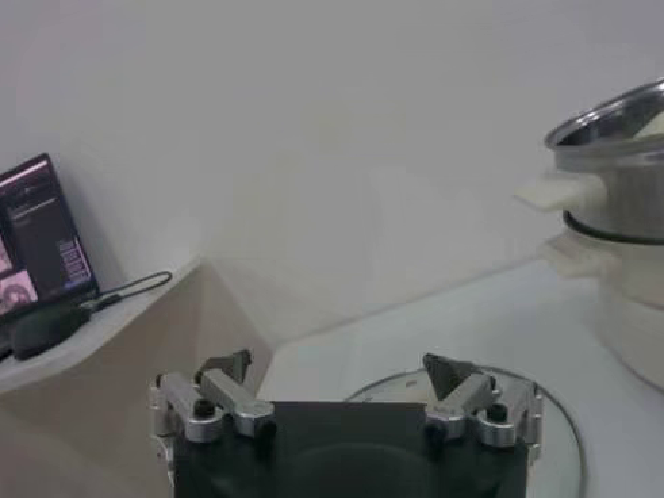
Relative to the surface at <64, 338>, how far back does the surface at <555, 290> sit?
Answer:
0.084 m
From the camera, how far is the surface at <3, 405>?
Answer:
0.897 m
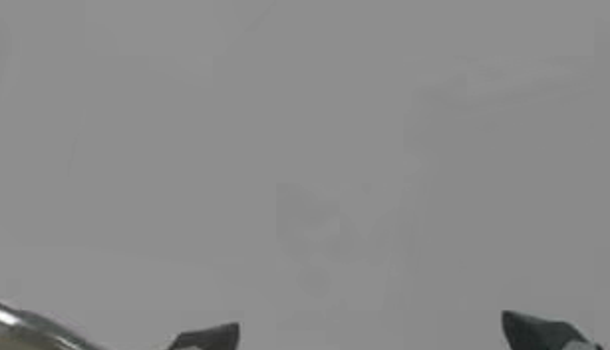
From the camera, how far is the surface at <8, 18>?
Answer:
0.750 m
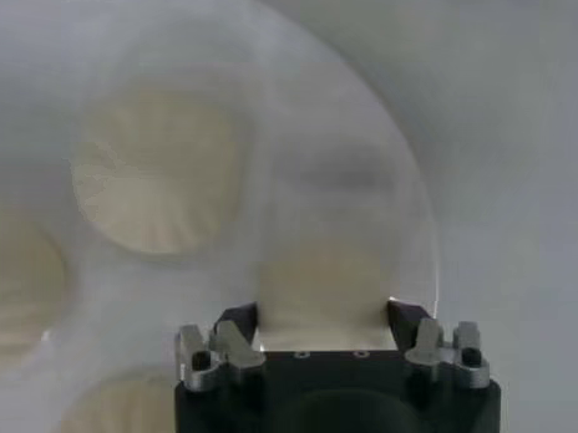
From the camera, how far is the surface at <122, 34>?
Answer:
0.187 m
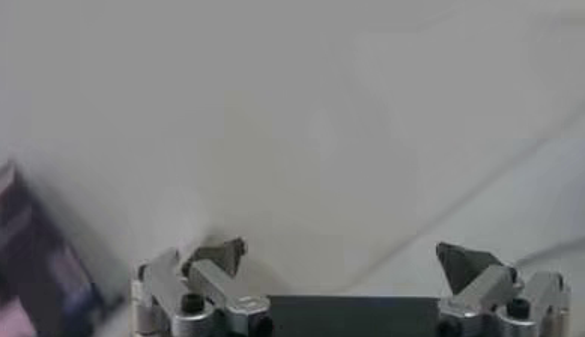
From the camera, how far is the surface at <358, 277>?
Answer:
0.724 m
